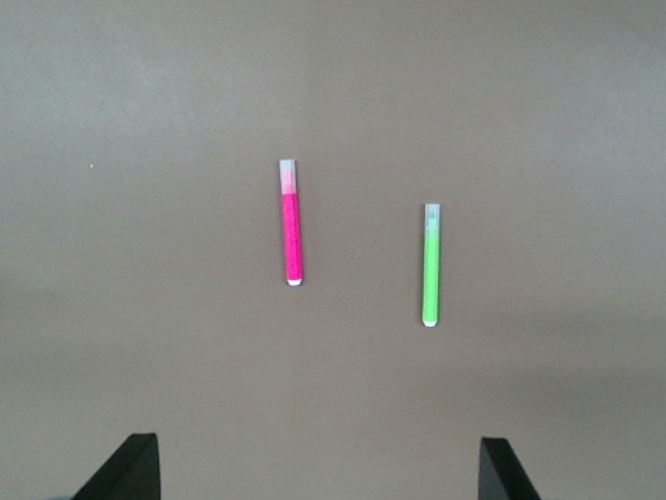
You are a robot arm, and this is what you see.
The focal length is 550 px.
The forward distance from the fingertips along the gripper's pointing direction to the pink pen at <287, 166> is 16.6 in.
The lateral and vertical move bringing the gripper in line with the pink pen at <287, 166> is 2.4 in to the left and 4.0 in up.
The TCP, moving up or down in the tool frame to center on the green pen at <431, 211>, needs to go 2.1 in up.
In camera coordinates, the green pen at <431, 211> has a depth of 22.7 in.
Relative to my fingers, the green pen at <431, 211> is on my right.
